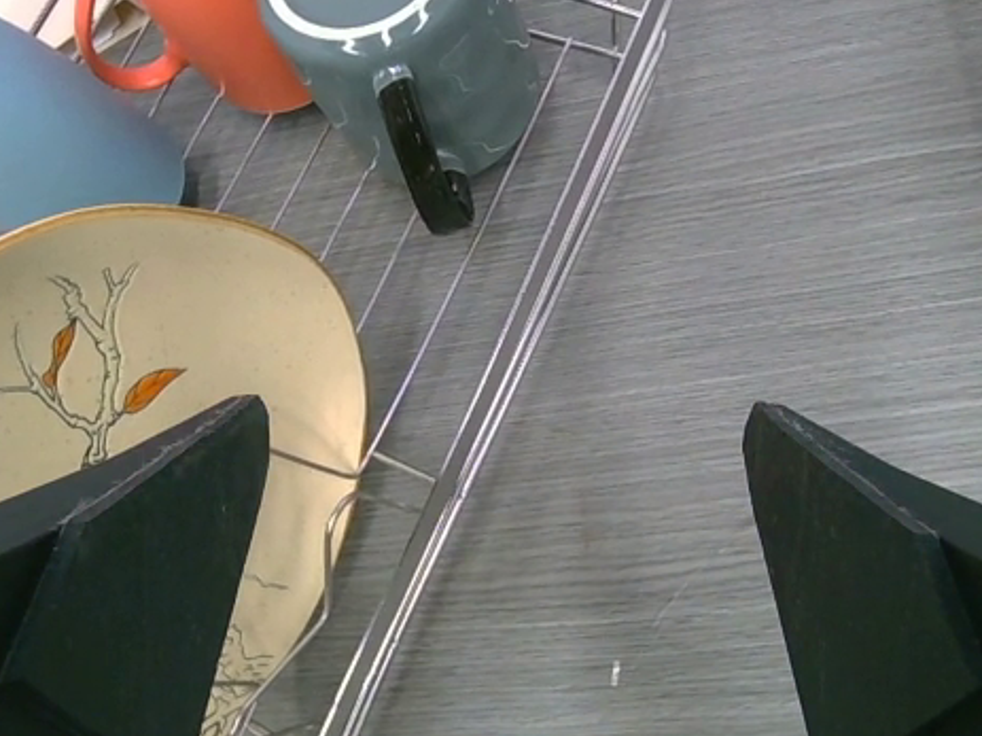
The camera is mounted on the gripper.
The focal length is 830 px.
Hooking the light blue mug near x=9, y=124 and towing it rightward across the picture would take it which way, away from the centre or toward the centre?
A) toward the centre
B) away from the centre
A) toward the centre
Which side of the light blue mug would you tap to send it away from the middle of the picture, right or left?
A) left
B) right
B) right
